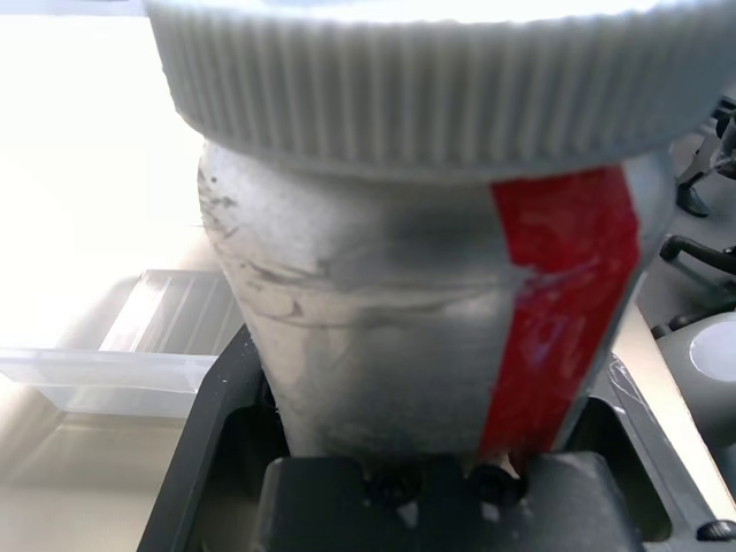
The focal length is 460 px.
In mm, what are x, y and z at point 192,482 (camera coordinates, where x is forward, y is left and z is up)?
(67, 26, -31)

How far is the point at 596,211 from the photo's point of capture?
4.9cm

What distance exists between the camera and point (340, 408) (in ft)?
0.21

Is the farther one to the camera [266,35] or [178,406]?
[178,406]

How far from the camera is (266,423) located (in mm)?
80

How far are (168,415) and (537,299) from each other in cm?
18.0

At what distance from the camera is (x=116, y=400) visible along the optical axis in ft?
0.60

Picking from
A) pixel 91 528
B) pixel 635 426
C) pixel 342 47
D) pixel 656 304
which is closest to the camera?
pixel 342 47

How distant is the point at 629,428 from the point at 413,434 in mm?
36

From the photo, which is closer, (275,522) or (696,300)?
(275,522)

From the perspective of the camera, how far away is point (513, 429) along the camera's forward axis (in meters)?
0.07

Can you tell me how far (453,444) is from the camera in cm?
6.5

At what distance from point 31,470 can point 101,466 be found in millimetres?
27

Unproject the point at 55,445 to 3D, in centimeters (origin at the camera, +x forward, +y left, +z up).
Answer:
(18.3, 12.7, -6.9)

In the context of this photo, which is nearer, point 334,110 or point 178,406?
point 334,110

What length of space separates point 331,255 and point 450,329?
0.02 m

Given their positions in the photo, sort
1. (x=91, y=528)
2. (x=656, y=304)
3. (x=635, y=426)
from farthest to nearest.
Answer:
(x=656, y=304)
(x=91, y=528)
(x=635, y=426)

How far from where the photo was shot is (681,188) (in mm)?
1202

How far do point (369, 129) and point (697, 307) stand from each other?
46.59 inches

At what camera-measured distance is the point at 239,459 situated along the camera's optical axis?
3.08 inches

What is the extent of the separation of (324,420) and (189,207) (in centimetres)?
28.0

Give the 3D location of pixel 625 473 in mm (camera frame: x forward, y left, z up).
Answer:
(70, -40, -30)

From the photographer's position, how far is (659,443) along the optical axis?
0.07 m
